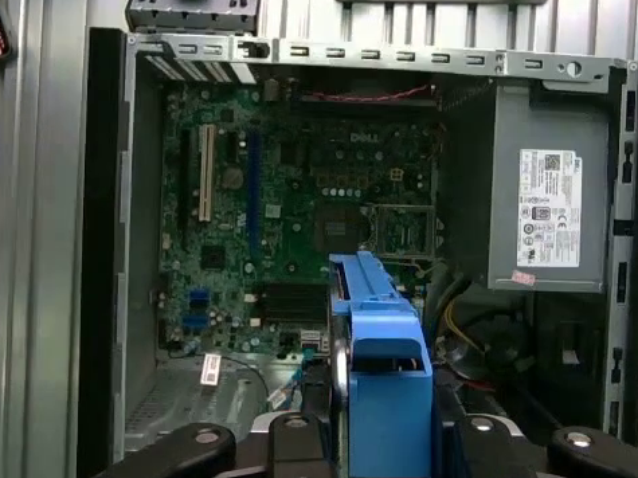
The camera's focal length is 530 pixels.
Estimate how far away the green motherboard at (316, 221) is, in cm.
47.9
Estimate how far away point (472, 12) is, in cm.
50.9
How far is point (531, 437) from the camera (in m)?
0.379
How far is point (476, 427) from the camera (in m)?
0.110
